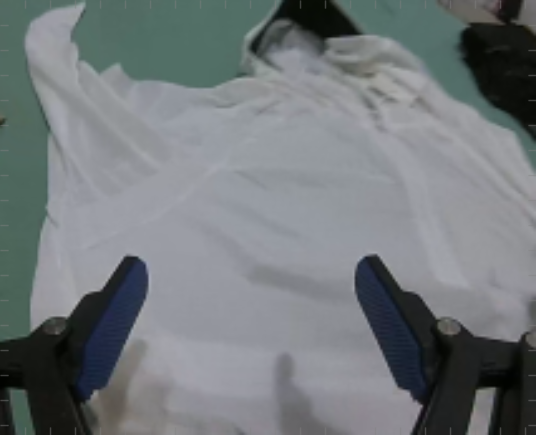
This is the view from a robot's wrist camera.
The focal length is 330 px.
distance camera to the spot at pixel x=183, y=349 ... 7.0 inches
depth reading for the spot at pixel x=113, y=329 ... 3.3 inches
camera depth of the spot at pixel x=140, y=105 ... 11.3 inches
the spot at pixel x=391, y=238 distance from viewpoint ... 10.1 inches
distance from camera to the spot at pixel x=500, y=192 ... 12.5 inches
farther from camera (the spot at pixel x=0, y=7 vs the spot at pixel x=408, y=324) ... The spot at pixel x=0, y=7
